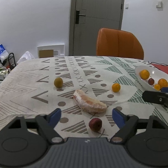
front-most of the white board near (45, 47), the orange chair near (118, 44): The orange chair.
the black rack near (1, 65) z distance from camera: 51.0 in.
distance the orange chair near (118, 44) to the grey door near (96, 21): 37.2 in.
